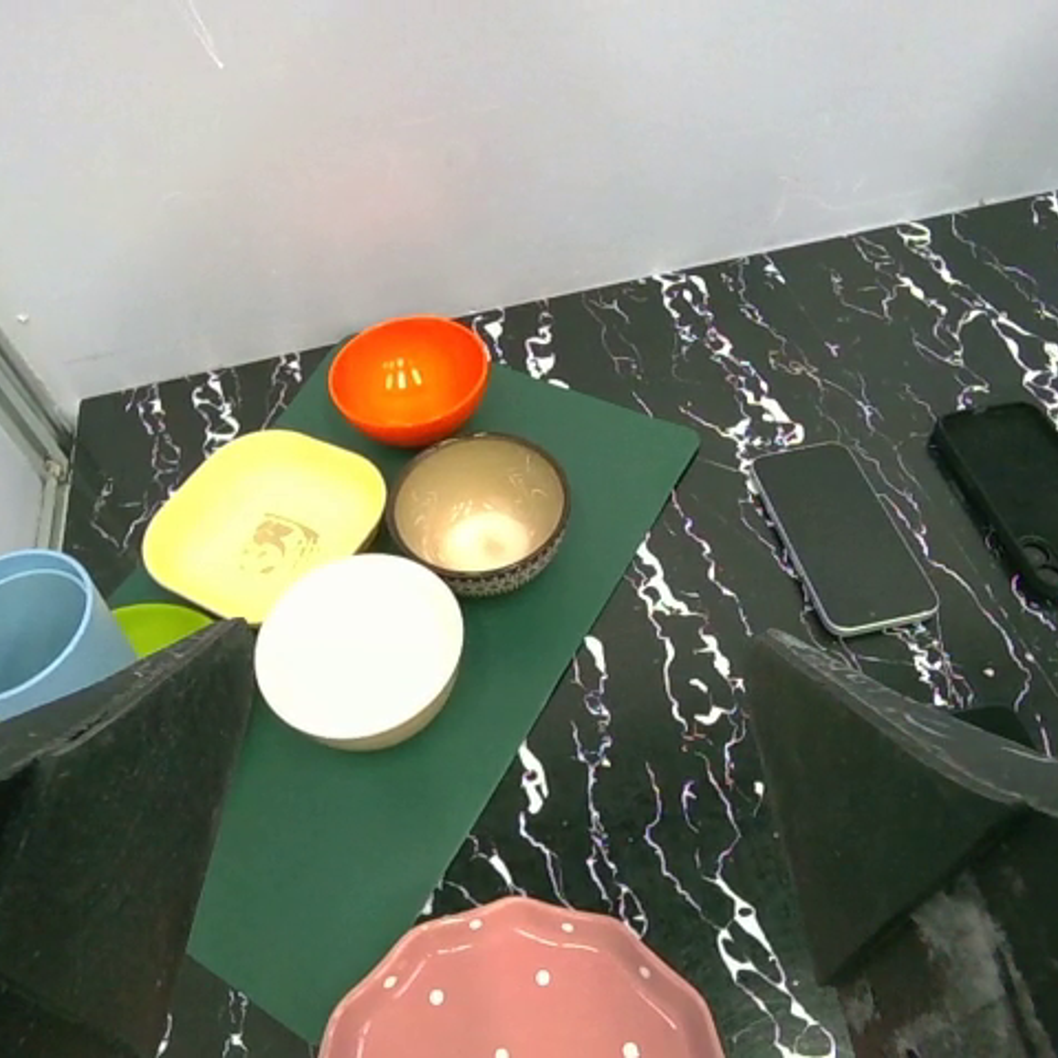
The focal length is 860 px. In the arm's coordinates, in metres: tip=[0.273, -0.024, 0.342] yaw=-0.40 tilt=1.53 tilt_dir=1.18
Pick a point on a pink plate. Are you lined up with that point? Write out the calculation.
Pink plate: pixel (512, 979)
Spot straight below the gripper: (570, 996)
Offset right in the picture ~ -0.027 m
Offset up in the picture ~ 0.007 m
Picture right, in the arm's axes = (cos(yaw), sin(yaw)) = (cos(-0.40), sin(-0.40)) = (0.921, -0.389)
Picture up, in the arm's axes = (-sin(yaw), cos(yaw)) = (0.389, 0.921)
Move = offset right * picture right + offset up * picture up = -0.027 * (0.921, -0.389) + 0.007 * (0.389, 0.921) = (-0.022, 0.017) m
New position = tip + move = (0.273, -0.024) + (-0.022, 0.017) = (0.251, -0.007) m
Length of the move = sqrt((-0.022)**2 + 0.017**2) = 0.028 m
Lined up (within 0.02 m)? 0.028 >= 0.02, so no
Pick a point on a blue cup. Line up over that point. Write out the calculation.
Blue cup: pixel (23, 633)
Spot straight below the gripper: (570, 996)
Offset right in the picture ~ -0.279 m
Offset up in the picture ~ 0.159 m
Picture right, in the arm's axes = (cos(yaw), sin(yaw)) = (cos(-0.40), sin(-0.40)) = (0.921, -0.389)
Picture up, in the arm's axes = (-sin(yaw), cos(yaw)) = (0.389, 0.921)
Move = offset right * picture right + offset up * picture up = -0.279 * (0.921, -0.389) + 0.159 * (0.389, 0.921) = (-0.195, 0.255) m
New position = tip + move = (0.273, -0.024) + (-0.195, 0.255) = (0.078, 0.231) m
Length of the move = sqrt((-0.195)**2 + 0.255**2) = 0.321 m
Already lined up (within 0.02 m)? 0.321 >= 0.02, so no
